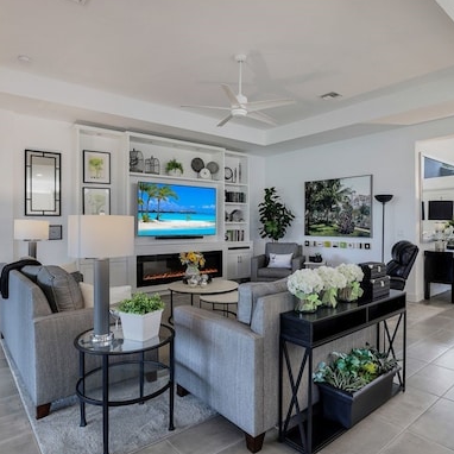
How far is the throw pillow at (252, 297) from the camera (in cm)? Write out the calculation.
Endpoints: (238, 292), (288, 292)
Actual size: about 30.2 cm
Size in pixels = 288 - 238 = 50 px
Focal length: about 360 px
Distance from the camera = focal length * actual size / size in pixels = 360 * 30.2 / 50 = 217.4 cm
